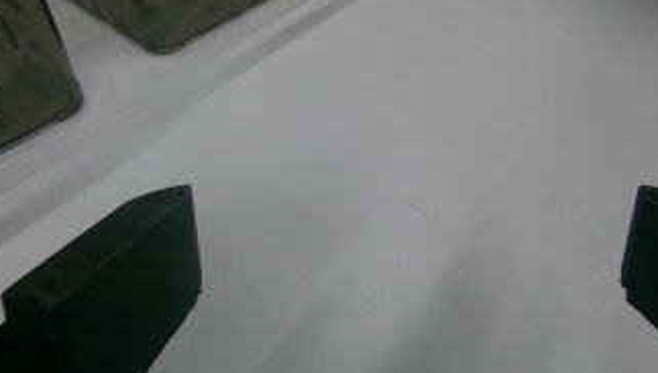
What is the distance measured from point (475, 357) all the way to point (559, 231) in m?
0.07

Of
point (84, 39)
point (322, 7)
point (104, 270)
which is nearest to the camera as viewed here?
point (104, 270)

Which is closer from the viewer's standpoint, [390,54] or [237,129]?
[237,129]

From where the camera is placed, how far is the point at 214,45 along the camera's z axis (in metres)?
0.21

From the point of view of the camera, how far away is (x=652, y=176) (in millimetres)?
189

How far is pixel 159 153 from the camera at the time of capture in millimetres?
170

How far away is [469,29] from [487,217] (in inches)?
5.18

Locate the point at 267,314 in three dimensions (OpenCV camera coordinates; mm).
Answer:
(-18, 38, 136)

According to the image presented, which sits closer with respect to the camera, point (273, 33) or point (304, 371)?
point (304, 371)

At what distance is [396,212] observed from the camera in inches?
6.42

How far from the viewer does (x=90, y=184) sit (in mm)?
159

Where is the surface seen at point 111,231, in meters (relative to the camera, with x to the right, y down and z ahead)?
(-0.034, 0.007, 0.072)

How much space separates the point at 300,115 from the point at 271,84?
0.074 feet

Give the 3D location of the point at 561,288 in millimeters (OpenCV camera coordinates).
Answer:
(82, 36, 150)

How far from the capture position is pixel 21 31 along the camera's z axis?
0.14 metres

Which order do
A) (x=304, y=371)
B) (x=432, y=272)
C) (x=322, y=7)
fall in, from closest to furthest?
1. (x=304, y=371)
2. (x=432, y=272)
3. (x=322, y=7)

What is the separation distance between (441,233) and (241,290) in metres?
0.07

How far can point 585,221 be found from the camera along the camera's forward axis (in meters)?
0.17

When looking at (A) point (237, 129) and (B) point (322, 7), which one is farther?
(B) point (322, 7)

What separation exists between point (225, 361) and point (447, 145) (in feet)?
0.39

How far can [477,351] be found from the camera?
5.27 inches

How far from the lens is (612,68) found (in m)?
0.24

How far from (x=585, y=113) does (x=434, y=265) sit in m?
0.13
